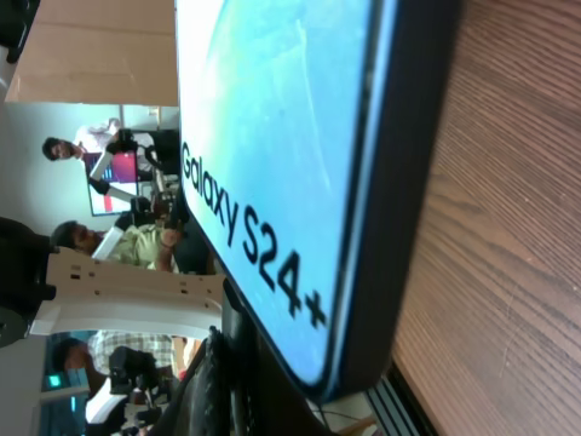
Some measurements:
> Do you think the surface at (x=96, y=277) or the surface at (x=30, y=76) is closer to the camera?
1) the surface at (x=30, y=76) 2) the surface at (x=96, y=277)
2)
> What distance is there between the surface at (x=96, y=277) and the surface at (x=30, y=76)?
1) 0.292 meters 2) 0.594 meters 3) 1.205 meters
2)
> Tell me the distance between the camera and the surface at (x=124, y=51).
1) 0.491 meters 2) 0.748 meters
2)
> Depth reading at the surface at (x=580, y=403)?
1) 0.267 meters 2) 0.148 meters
1)
